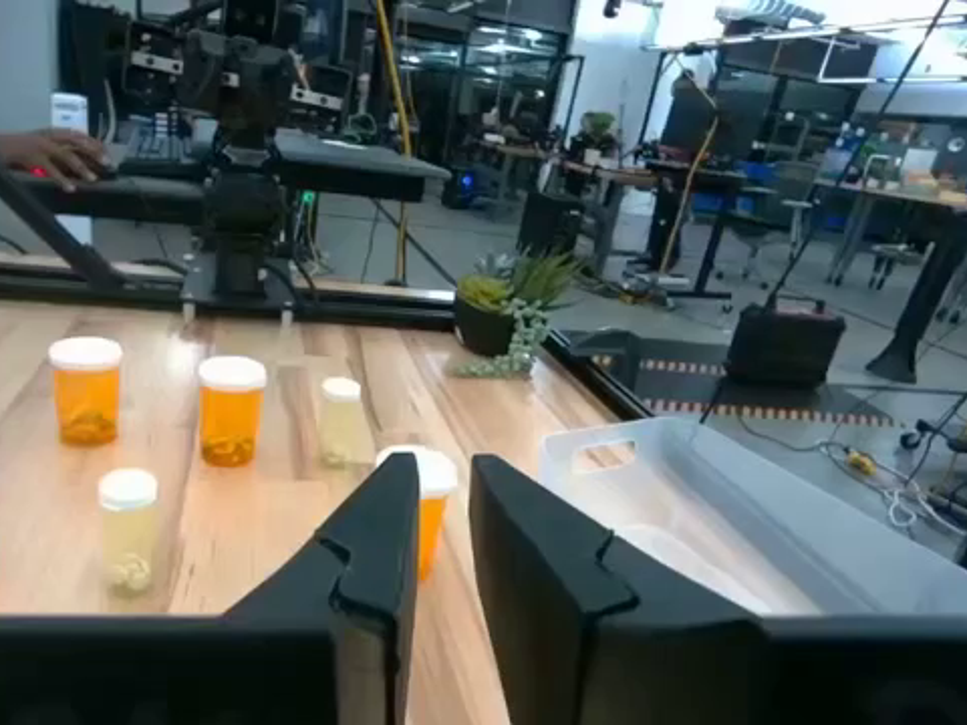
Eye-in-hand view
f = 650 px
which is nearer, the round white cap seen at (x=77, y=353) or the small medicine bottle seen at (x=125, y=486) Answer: The small medicine bottle.
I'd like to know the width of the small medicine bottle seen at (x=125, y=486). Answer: 2.4 cm.
